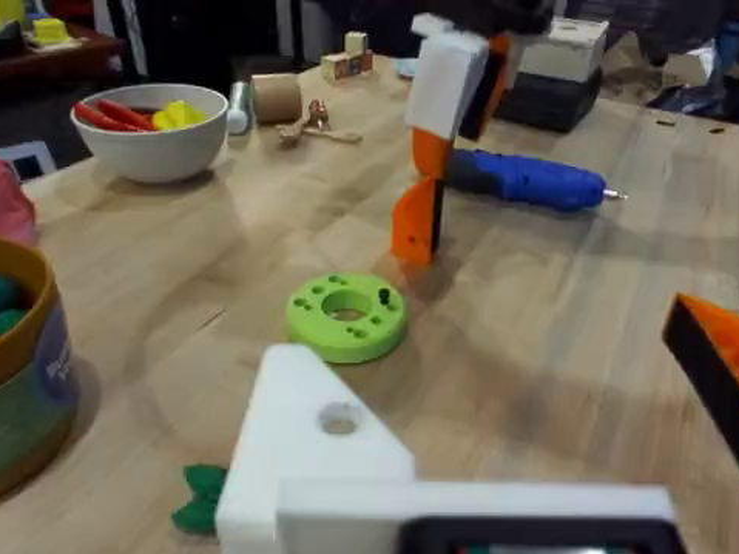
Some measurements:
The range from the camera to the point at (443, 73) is 35 centimeters.
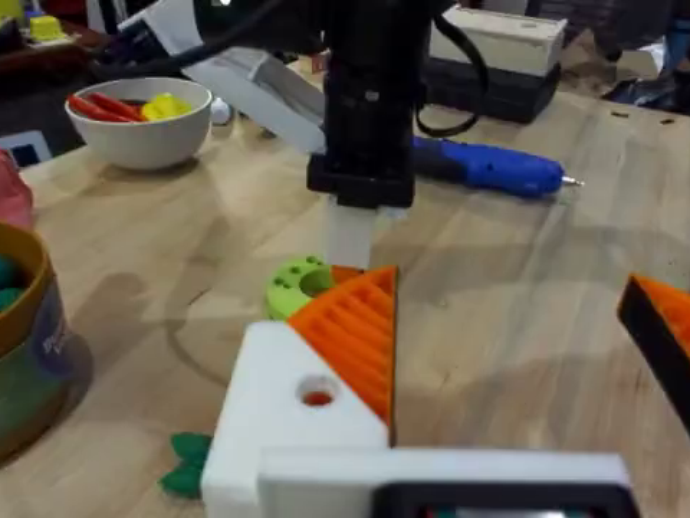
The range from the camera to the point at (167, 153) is 59 centimeters.
